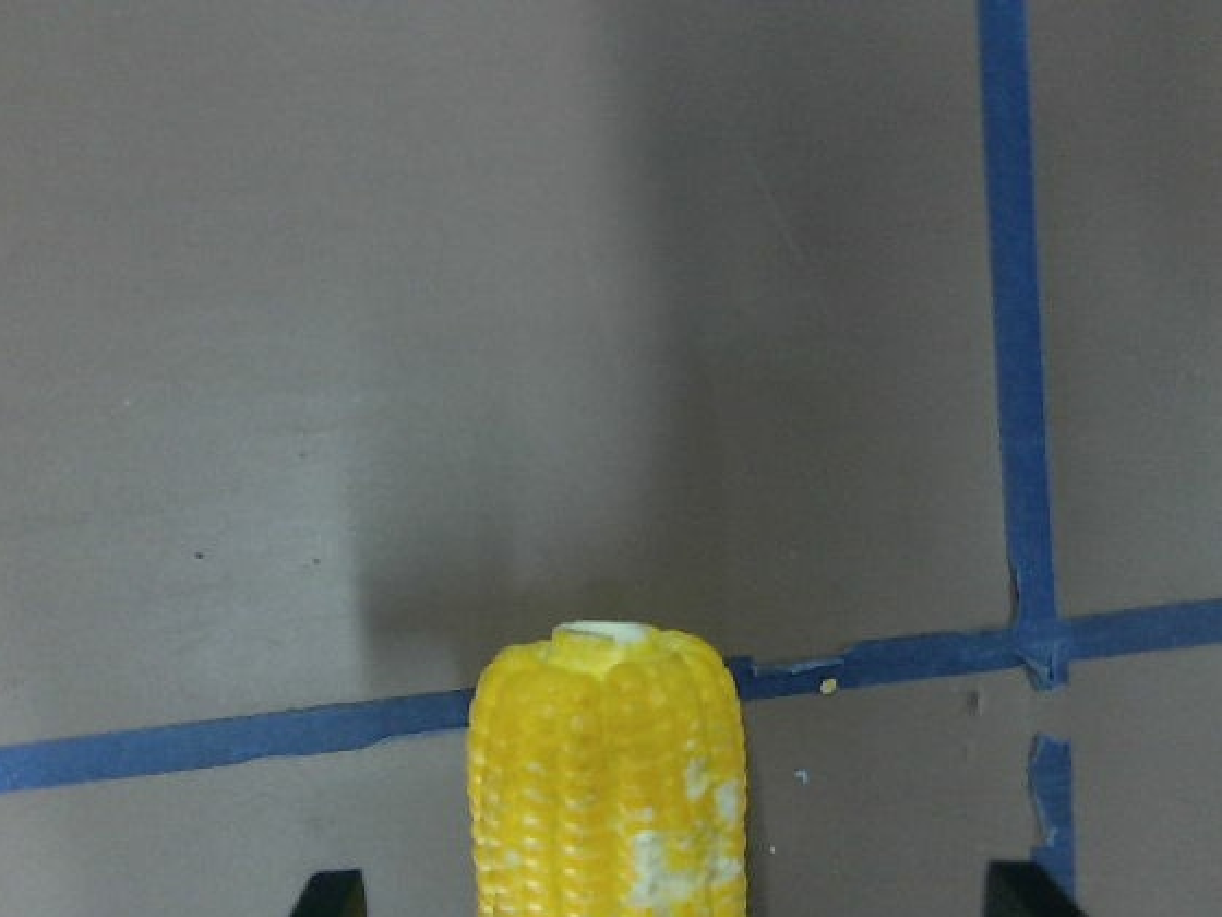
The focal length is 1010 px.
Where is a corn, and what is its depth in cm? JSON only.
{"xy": [605, 741], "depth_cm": 17.2}
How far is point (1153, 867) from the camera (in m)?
0.227
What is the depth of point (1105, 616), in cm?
21.8
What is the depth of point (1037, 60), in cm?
20.2
